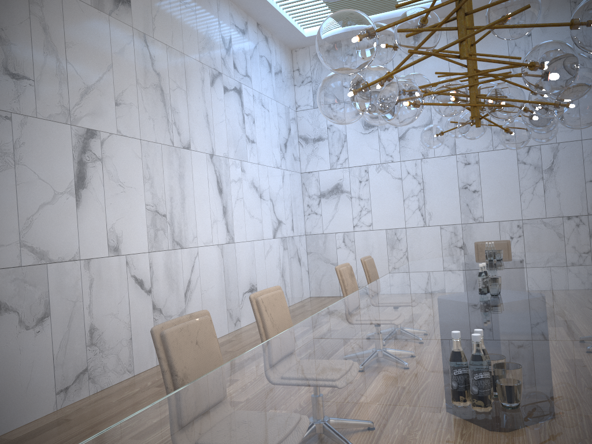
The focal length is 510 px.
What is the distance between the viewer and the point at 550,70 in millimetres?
2660

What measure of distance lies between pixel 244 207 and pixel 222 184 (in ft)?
2.28

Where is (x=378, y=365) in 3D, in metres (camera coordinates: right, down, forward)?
(0.32, 0.56, 1.98)

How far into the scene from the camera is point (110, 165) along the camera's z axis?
17.0 feet

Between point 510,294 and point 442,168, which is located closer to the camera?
point 510,294

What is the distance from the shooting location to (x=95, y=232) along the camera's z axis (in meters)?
4.93

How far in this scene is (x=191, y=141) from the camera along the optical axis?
6.63m

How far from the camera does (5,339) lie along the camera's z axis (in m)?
3.95

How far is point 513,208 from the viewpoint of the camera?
29.2ft

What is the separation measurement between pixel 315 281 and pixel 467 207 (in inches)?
127

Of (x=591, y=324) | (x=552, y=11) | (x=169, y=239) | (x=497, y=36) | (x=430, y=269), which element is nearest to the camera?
(x=591, y=324)

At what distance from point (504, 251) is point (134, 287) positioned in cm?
517

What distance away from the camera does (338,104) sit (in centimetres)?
258

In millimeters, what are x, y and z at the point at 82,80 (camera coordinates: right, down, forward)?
(-2047, -1355, 4913)

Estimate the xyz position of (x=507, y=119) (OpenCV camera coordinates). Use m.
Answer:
(1.56, -0.75, 3.79)

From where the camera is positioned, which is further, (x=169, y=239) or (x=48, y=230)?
(x=169, y=239)

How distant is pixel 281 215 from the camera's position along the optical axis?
30.2ft

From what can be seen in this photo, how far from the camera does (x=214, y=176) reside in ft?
23.3

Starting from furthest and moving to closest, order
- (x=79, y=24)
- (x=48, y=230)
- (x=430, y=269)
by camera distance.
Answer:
(x=430, y=269), (x=79, y=24), (x=48, y=230)

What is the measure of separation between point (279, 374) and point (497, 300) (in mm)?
1865

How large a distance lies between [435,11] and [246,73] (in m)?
3.54

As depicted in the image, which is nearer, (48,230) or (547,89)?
(547,89)

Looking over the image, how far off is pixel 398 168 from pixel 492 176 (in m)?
1.66
